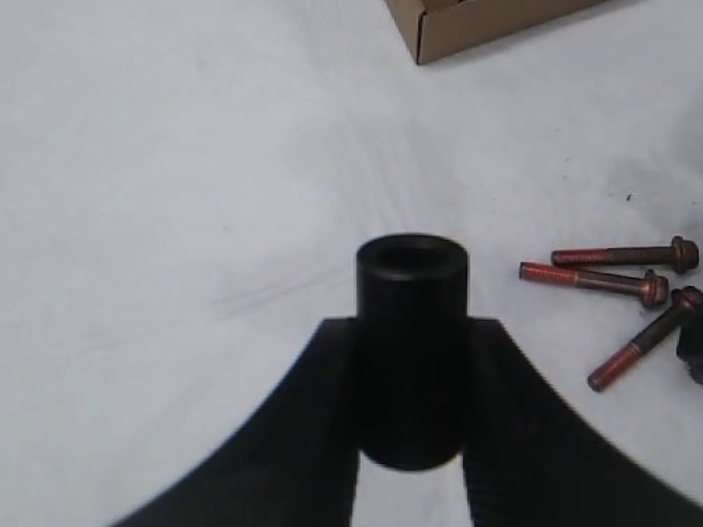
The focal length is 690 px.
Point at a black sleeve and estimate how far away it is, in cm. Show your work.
Location: (413, 345)
Edges: (403, 470), (420, 235)
Apparent size = sqrt((420 - 403)**2 + (470 - 235)**2) = 236 px
Actual size ~ 3.7 cm
Distance = focal length * actual size / apparent size = 690 * 3.7 / 236 = 10.8 cm
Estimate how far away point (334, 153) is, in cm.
38.3
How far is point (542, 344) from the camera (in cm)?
34.1
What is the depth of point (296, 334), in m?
0.341
